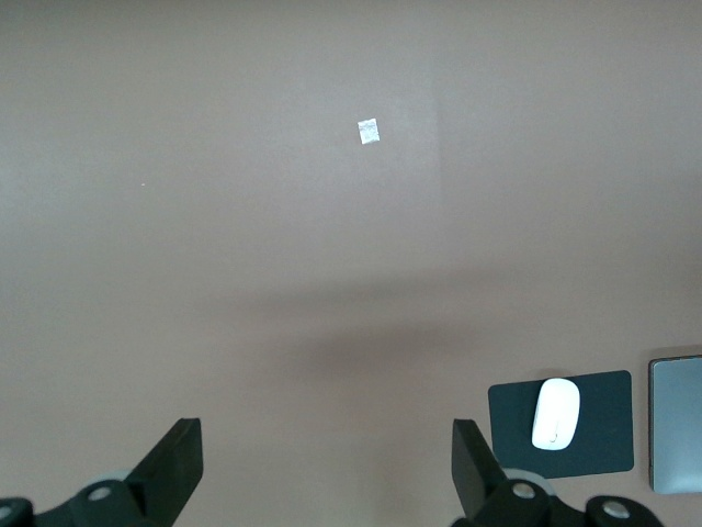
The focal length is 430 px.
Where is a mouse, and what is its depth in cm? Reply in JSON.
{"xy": [556, 413], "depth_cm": 62.1}
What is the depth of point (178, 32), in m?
0.555
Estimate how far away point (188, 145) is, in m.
0.582
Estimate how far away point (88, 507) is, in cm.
9.8
